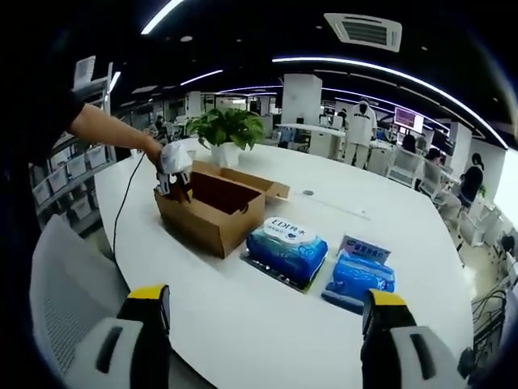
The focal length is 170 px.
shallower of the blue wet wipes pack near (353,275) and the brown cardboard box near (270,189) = The blue wet wipes pack
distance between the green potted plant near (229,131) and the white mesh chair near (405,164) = 252.9 centimeters
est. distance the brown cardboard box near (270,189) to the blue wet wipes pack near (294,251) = 18.2 centimeters
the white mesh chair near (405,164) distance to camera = 186.3 centimeters
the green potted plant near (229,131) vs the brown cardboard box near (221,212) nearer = The brown cardboard box
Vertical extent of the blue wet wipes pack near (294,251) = 7.1 centimeters
